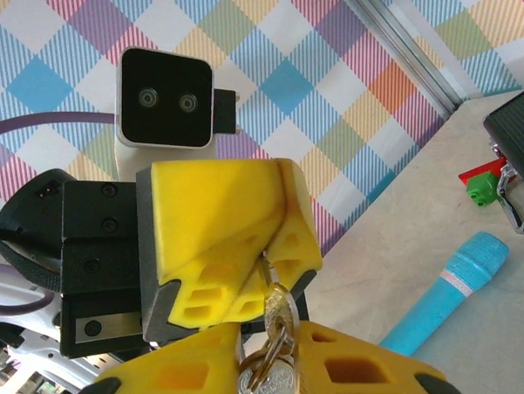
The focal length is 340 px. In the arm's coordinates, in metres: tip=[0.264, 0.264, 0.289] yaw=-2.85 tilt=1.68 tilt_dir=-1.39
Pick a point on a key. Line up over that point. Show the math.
Key: pixel (274, 301)
Where the gripper would land: (266, 340)
Offset right in the image ~ 0.011 m
Offset up in the image ~ -0.002 m
Image right, in the arm's axes = (cos(yaw), sin(yaw)) = (cos(-2.85), sin(-2.85)) = (-0.958, -0.287)
Image up, in the arm's axes = (-sin(yaw), cos(yaw)) = (0.287, -0.958)
Move = offset right * image right + offset up * image up = 0.011 * (-0.958, -0.287) + (-0.002) * (0.287, -0.958) = (-0.011, -0.001) m
Target = tip + move = (0.264, 0.264) + (-0.011, -0.001) = (0.253, 0.263) m
Distance to move = sqrt((-0.011)**2 + (-0.001)**2) = 0.011 m
Lined up to begin with (within 0.02 m)? 0.011 < 0.02, so yes
